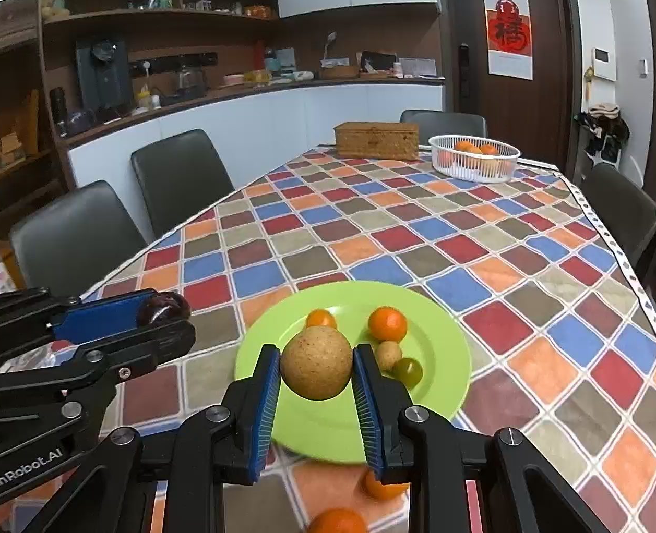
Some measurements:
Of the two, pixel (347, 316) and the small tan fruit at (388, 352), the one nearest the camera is the small tan fruit at (388, 352).
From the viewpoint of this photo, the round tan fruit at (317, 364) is 11 cm away.
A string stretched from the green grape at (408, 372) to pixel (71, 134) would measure 113 cm.
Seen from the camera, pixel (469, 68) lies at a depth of 178 cm.
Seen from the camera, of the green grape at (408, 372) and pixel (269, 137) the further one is pixel (269, 137).
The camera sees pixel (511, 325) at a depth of 32 cm.
